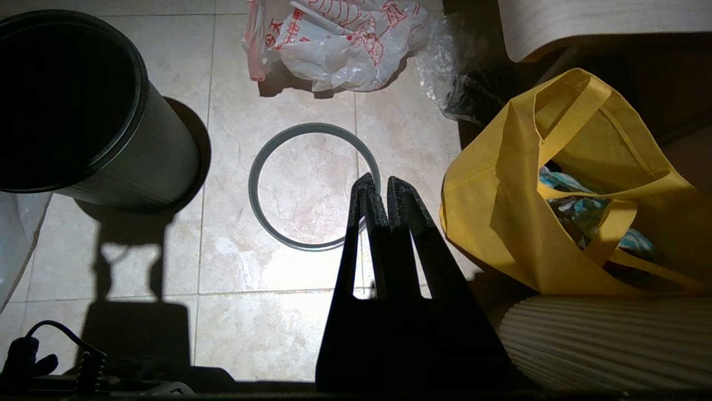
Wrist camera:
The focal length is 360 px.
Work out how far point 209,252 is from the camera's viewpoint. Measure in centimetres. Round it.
70
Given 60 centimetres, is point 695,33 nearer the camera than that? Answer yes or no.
Yes
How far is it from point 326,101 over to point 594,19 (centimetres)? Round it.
56
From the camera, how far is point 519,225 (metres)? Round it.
0.56
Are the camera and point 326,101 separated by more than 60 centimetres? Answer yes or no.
Yes
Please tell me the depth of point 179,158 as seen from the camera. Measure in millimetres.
627
